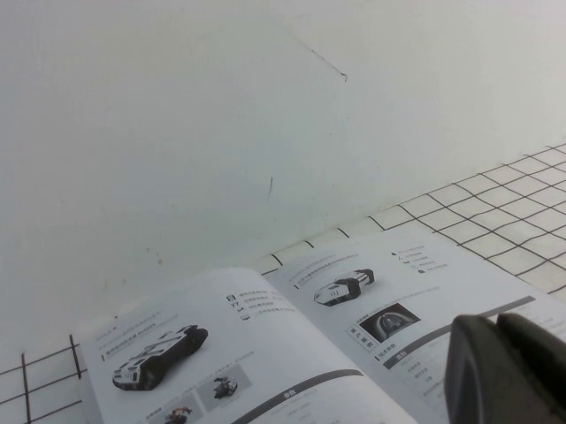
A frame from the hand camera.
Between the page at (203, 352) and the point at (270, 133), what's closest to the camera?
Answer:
The page at (203, 352).
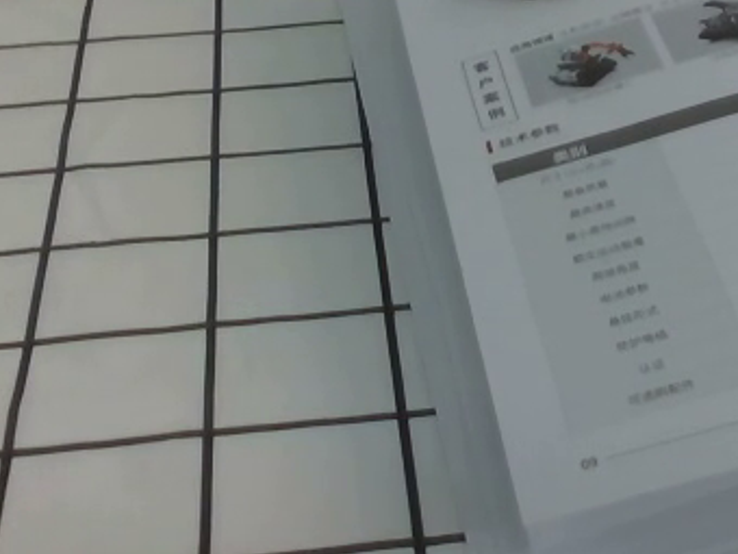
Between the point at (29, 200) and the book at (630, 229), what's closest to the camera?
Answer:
The book at (630, 229).
